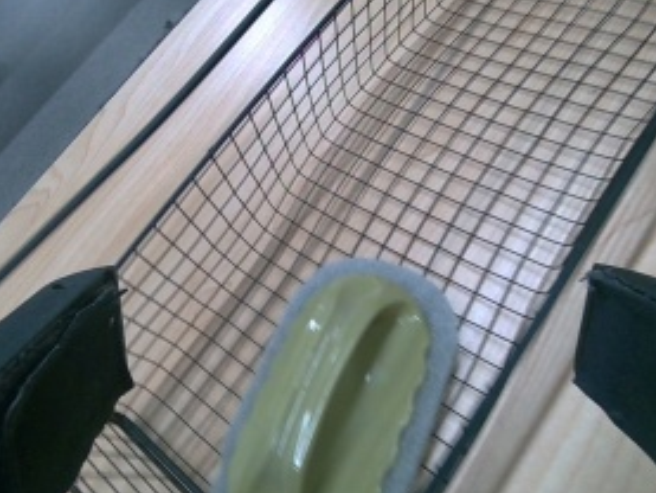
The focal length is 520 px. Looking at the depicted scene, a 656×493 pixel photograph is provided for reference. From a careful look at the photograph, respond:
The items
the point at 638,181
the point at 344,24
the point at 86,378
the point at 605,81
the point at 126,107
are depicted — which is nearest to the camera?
the point at 86,378

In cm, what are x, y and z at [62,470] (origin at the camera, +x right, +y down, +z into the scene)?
(-3.7, 3.1, 6.8)

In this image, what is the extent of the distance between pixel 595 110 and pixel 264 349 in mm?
208

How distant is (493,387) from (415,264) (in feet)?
0.24

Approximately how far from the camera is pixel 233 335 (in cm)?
26.3

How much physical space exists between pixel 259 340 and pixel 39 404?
0.651 ft

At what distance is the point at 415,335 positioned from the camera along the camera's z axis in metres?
0.21

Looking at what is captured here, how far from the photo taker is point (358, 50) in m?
0.33

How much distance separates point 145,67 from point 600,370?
38.1 centimetres

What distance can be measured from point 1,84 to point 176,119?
1522 millimetres

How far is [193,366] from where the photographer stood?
0.853 feet

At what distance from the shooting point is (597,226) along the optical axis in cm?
24.4

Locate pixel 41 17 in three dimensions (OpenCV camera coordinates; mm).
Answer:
(-929, -741, 1614)

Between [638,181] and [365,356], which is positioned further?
[638,181]

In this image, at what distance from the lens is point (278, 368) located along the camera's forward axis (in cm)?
20.0

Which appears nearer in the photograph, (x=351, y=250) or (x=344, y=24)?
(x=351, y=250)

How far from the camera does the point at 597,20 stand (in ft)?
0.97

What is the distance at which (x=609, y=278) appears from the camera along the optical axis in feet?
0.29

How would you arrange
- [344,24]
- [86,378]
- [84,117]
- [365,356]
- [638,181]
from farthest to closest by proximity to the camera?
[84,117] > [344,24] > [638,181] > [365,356] > [86,378]

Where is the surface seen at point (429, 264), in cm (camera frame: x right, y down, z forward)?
(4.9, 0.9, 25.6)

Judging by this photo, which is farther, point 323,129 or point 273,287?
point 323,129

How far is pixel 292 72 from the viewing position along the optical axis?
33.9 centimetres

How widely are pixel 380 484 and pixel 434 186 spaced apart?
151 millimetres
